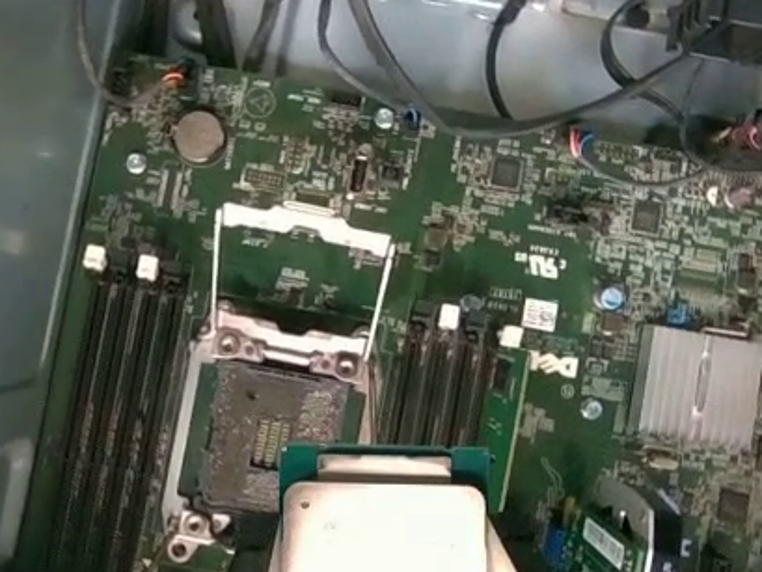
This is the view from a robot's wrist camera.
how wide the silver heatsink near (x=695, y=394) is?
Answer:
Around 1.8 inches
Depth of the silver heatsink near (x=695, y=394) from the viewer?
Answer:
Around 11.0 inches
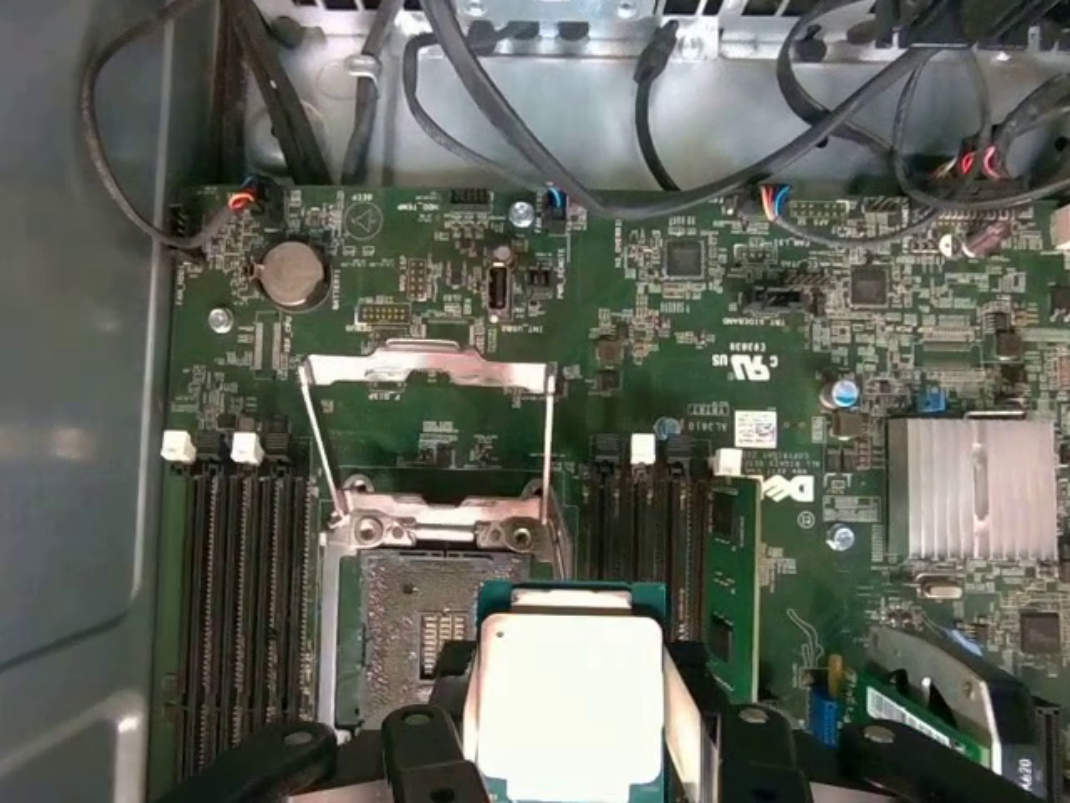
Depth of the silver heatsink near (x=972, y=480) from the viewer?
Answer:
Around 7.6 inches
